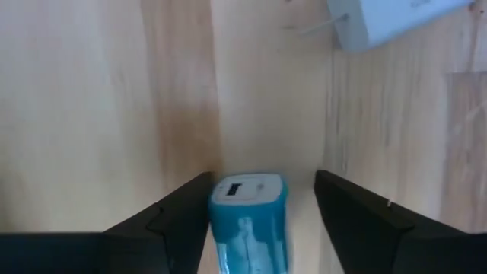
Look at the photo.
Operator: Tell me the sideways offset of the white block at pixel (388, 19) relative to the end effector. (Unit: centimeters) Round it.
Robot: Should be 3 centimeters right.
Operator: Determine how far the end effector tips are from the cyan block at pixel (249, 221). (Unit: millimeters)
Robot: Around 32 millimeters, I'd say.
